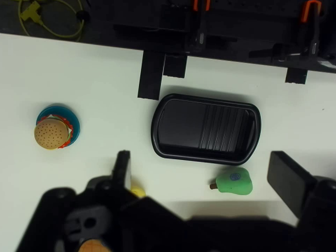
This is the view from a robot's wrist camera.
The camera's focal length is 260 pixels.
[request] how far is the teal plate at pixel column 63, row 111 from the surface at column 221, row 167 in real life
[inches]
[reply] Just about 16.1 in.
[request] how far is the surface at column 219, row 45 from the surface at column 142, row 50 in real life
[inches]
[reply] Just about 7.7 in.
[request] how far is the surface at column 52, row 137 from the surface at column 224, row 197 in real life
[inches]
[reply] Just about 17.9 in.
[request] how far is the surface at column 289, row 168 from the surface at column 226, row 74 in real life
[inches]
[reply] Just about 19.6 in.
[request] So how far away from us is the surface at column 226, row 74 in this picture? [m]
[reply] Estimated at 0.613 m.
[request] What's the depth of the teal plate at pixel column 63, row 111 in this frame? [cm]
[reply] Its depth is about 56.7 cm.
